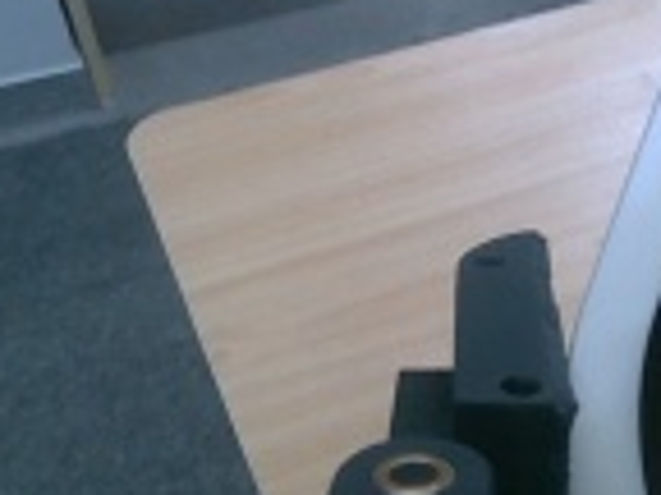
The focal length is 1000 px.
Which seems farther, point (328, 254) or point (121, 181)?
point (121, 181)

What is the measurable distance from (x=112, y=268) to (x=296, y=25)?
62.0 cm

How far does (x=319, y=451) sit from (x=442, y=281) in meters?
0.091

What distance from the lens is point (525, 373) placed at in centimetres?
8.1

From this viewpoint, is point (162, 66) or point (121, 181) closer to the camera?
point (121, 181)

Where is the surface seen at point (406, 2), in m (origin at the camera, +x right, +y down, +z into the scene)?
(0.140, -0.434, 1.768)

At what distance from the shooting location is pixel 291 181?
455mm

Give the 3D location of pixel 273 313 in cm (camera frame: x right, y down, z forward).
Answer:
(-2.0, 2.6, 39.3)

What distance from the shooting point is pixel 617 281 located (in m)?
0.089

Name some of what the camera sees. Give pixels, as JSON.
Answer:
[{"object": "white band", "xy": [635, 309]}]

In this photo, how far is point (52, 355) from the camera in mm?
1219

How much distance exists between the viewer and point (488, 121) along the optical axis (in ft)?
1.555

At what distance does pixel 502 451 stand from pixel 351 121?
1.360 ft

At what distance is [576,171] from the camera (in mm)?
439

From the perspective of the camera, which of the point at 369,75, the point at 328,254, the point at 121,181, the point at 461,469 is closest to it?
the point at 461,469

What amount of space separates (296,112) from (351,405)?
188 millimetres

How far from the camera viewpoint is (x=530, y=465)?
0.252 ft

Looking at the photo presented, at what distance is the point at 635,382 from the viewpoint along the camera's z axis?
85mm
